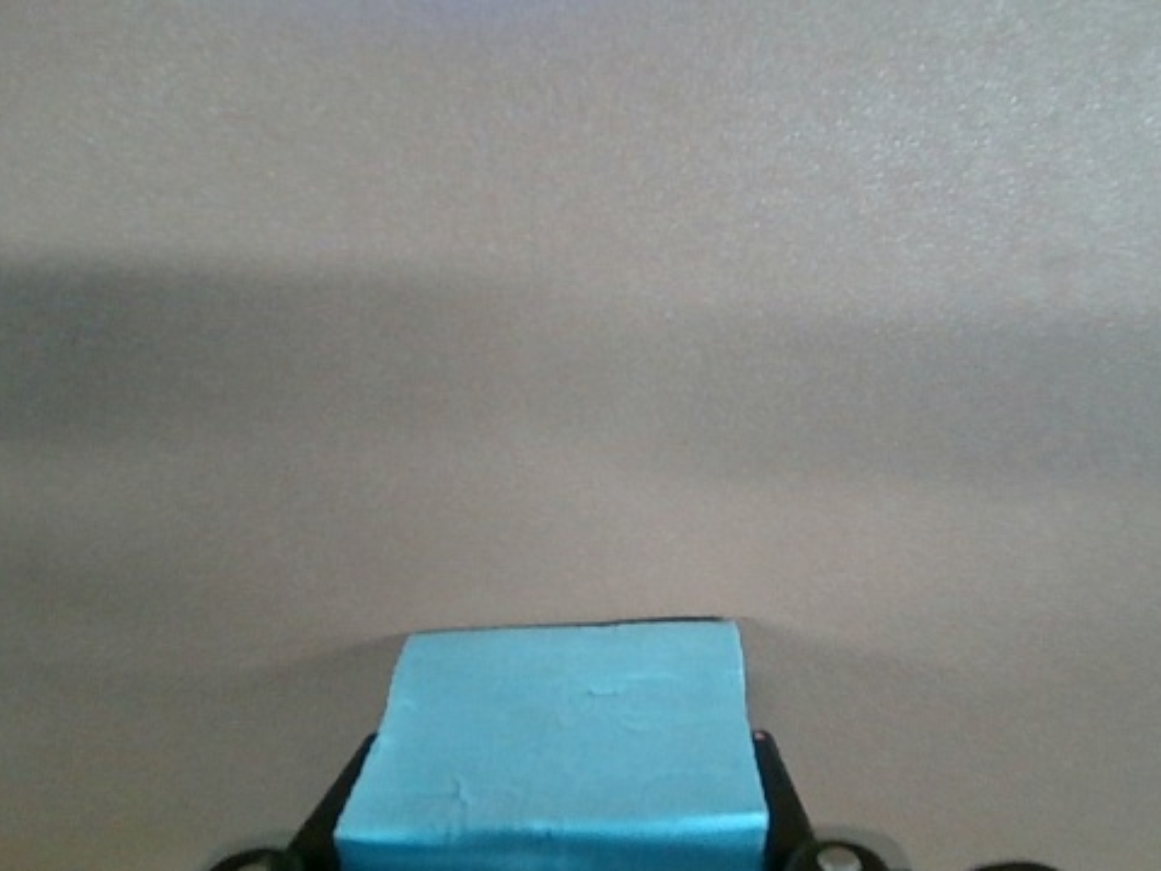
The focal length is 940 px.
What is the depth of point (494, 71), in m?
0.157
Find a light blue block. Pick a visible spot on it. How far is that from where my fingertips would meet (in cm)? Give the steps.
Where the fingertips would meet: at (570, 768), depth ≈ 16.4 cm
Light blue block: at (555, 823), depth ≈ 12.0 cm
Forward = object depth − fingertip depth = 12.0 − 16.4 = -4.4 cm
Right of the fingertips ≈ 0.1 cm
Down from the fingertips ≈ -0.9 cm
Total distance = √(forward² + right² + down²) = √((-4.4)² + 0.1² + (-0.9)²) = 4.5 cm
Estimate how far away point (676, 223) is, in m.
0.164
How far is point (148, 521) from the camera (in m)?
0.169
